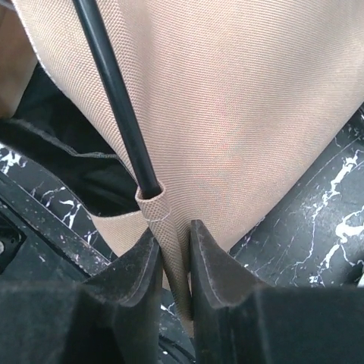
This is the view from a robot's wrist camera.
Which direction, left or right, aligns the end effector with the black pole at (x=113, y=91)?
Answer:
To grasp the black pole at (x=113, y=91), the jaws have to slide left.
